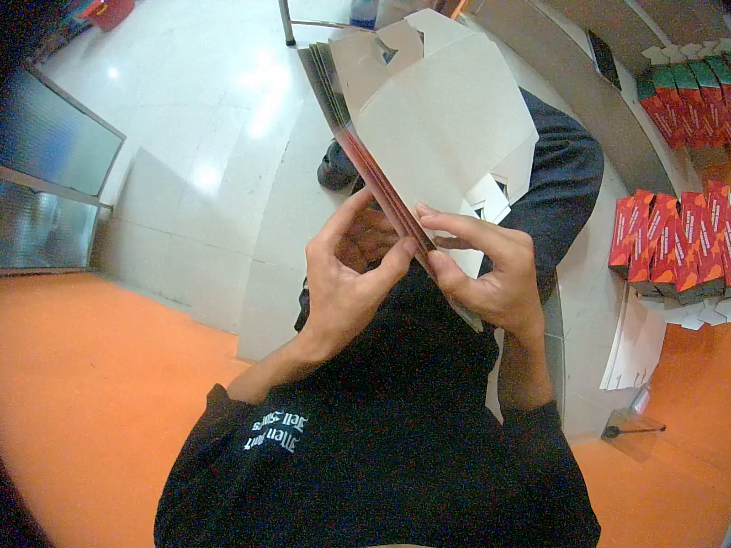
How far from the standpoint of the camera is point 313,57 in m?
0.118

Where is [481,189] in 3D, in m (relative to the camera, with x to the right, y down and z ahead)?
(0.153, -0.115, 0.341)

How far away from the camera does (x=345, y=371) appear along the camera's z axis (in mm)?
240

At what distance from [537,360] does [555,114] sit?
398 mm

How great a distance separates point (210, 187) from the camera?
938 mm

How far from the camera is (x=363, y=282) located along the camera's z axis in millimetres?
191

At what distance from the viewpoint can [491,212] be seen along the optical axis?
1.165 ft

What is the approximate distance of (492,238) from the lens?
0.179 m

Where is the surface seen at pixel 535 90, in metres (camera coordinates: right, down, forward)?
(0.369, -0.419, 0.440)

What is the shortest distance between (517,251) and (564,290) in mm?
400

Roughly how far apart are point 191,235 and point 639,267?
1395mm

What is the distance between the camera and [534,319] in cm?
20.6

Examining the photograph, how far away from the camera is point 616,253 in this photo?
1.413 feet

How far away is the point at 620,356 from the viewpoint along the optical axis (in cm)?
47.3

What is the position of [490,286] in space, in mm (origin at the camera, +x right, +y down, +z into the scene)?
(93, 9, 193)
